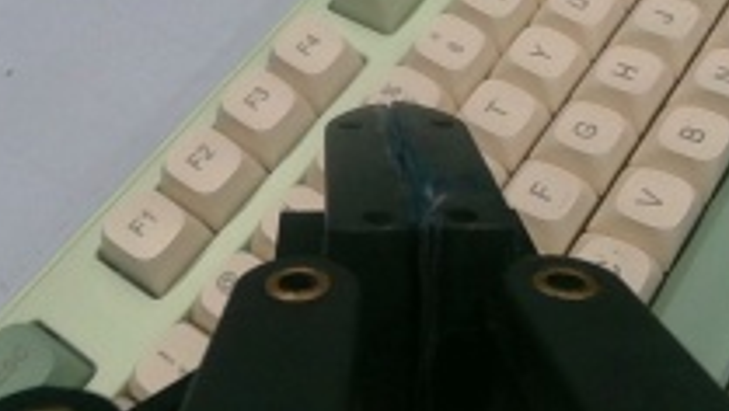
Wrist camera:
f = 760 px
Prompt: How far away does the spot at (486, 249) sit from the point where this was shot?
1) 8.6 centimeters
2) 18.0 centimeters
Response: 1

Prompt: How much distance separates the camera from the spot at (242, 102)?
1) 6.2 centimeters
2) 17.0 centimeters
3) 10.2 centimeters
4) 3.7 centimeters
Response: 2

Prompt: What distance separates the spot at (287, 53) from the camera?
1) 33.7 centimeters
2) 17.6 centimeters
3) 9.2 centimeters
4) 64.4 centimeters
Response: 2

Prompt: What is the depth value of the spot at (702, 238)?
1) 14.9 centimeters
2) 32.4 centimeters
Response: 1

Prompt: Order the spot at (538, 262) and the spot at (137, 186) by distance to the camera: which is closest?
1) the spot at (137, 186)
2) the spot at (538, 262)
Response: 2

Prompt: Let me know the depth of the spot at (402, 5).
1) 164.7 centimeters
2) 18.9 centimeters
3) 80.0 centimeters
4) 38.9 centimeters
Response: 2

